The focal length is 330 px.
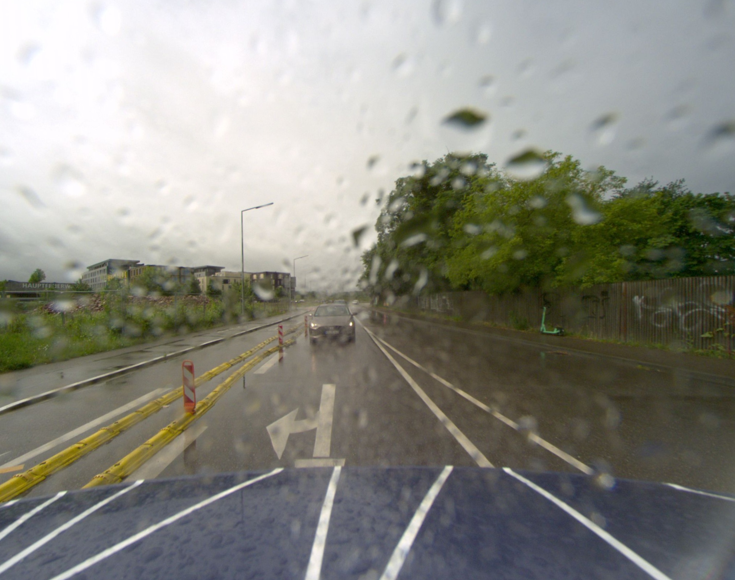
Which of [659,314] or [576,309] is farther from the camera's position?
[576,309]

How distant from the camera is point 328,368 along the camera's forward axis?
7.92m

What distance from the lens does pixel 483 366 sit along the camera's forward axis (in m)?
8.53

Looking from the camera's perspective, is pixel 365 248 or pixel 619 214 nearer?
pixel 619 214

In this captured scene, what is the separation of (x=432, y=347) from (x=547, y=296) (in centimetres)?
673

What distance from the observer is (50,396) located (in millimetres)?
5381

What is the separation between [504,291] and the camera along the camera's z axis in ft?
59.6

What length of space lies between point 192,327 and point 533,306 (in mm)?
17034

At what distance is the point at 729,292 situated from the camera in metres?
9.00

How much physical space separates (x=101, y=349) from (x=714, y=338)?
56.2 ft

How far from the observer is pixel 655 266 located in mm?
49555

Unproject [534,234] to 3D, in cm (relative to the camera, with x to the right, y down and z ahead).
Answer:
(789, -265, 1683)

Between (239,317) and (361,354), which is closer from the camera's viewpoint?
(361,354)

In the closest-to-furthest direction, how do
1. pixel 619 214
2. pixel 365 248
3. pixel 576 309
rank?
pixel 576 309 → pixel 619 214 → pixel 365 248

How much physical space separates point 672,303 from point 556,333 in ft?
12.8

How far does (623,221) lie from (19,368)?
21181 mm

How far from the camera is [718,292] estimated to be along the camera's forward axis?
922 centimetres

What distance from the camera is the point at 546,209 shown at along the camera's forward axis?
15.0 metres

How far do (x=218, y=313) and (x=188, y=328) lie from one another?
14.3 feet

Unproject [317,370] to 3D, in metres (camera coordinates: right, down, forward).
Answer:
(-1.26, 1.95, 7.82)

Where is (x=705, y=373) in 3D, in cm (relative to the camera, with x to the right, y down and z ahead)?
(717, 181, 772)

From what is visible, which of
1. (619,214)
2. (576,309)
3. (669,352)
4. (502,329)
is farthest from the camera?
(502,329)

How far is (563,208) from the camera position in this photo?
16.5 metres
